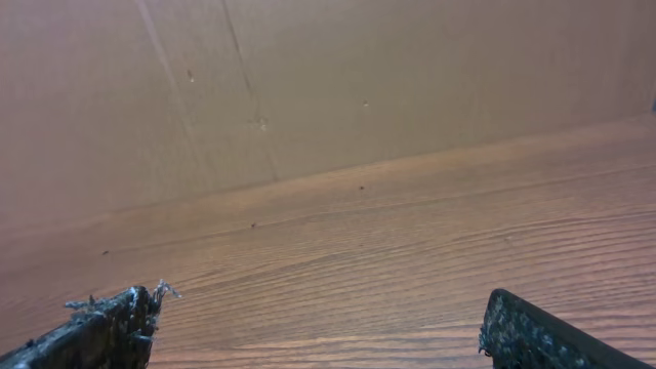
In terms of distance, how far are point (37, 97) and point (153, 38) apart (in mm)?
273

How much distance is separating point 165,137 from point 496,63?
60.8 cm

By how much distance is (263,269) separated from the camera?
1.378ft

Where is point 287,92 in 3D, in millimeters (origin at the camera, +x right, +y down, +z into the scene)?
(-67, -159, 589)

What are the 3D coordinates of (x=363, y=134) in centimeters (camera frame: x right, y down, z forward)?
(7.0, -8.8, 61.2)

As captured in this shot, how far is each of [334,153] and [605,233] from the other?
413 mm

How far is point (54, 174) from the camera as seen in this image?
2.290 ft

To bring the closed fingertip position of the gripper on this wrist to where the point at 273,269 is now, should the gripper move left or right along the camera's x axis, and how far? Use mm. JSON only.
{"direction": "left", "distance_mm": 65}

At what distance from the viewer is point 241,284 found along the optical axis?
404mm

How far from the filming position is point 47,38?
0.58 metres

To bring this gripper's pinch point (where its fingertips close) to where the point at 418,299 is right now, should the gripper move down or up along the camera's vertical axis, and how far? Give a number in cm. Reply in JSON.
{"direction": "down", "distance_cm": 7.8}

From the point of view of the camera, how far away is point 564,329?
0.07m

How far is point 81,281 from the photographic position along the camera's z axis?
49.8 centimetres

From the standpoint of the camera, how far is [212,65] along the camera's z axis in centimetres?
57.7

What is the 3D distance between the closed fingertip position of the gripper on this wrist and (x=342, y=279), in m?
0.29

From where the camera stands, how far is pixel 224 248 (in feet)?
1.59

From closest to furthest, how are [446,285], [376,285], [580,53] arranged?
1. [446,285]
2. [376,285]
3. [580,53]

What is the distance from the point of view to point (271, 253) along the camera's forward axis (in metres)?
0.45

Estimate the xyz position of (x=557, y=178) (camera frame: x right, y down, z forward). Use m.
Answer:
(0.311, -0.005, 0.443)

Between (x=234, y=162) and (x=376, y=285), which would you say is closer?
(x=376, y=285)

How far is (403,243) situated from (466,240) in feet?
0.23

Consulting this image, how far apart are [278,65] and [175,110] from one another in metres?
0.21

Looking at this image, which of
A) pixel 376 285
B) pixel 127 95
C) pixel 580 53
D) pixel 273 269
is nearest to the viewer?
pixel 376 285

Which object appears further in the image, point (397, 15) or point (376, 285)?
point (397, 15)

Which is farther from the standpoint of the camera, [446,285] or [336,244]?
[336,244]

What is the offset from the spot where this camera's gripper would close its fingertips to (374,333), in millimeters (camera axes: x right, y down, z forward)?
(44, 101, 203)

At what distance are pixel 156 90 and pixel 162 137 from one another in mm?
90
